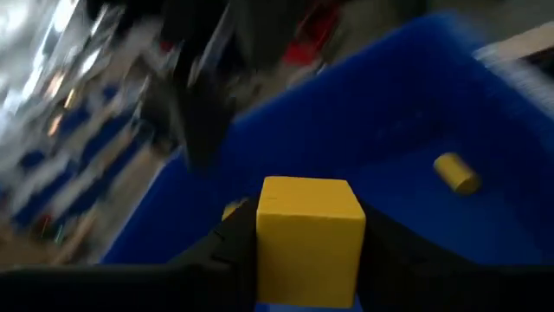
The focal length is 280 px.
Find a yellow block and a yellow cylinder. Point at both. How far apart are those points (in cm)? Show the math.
Yellow block: pixel (310, 222), depth ≈ 7.7 cm
Yellow cylinder: pixel (454, 172), depth ≈ 38.5 cm
Offset across the image ≈ 23.5 cm
Depth offset = 38.5 - 7.7 = 30.8 cm
Total distance = sqrt(offset across the image^2 + depth offset^2) = sqrt(23.5^2 + 30.8^2) = 38.7 cm
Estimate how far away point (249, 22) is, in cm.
11.1
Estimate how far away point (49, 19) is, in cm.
363.0
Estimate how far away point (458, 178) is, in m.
0.377
